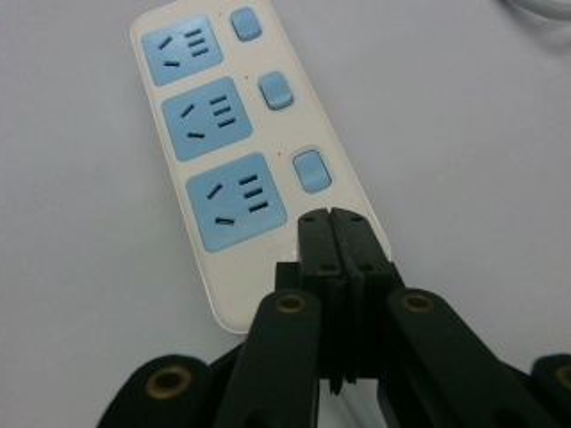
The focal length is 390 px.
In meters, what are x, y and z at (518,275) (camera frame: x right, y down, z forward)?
(0.099, 0.026, 0.161)

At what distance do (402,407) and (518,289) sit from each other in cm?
12.1

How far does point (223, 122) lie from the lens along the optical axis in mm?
169

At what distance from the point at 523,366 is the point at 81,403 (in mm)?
182

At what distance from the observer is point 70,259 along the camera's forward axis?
0.617ft

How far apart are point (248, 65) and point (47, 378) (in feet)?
0.540

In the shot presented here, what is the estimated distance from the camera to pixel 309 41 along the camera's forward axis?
0.708 ft

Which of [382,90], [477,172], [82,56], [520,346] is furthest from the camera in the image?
[82,56]

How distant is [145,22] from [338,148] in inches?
4.75

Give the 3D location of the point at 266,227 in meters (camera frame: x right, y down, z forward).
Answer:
(-0.007, 0.005, 0.150)

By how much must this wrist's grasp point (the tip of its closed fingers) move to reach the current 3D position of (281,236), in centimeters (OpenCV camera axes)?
(-1.5, 0.1, 3.5)

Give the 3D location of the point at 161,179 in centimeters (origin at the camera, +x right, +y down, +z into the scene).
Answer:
(-6.2, -1.8, 19.7)

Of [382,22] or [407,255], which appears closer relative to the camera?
[407,255]

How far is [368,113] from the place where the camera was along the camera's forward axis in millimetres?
196

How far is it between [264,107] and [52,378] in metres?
0.149

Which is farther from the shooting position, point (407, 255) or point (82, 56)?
point (82, 56)

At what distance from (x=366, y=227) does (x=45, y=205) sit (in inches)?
6.83

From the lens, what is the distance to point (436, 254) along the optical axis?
16.8 cm

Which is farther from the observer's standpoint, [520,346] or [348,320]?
[520,346]

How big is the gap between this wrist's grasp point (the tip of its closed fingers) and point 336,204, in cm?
3.9

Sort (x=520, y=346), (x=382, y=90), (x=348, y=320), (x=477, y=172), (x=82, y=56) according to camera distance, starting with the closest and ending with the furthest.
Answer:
1. (x=348, y=320)
2. (x=520, y=346)
3. (x=477, y=172)
4. (x=382, y=90)
5. (x=82, y=56)

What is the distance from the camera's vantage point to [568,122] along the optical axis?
0.182 m

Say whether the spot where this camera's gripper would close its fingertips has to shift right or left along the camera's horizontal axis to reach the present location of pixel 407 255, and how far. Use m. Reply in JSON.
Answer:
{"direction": "right", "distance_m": 0.041}

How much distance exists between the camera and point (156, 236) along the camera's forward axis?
0.612 feet

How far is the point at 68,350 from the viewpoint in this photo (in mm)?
173

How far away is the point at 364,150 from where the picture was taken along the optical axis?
0.189 metres

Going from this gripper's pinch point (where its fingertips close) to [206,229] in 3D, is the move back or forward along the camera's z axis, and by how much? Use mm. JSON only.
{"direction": "forward", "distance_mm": 40}
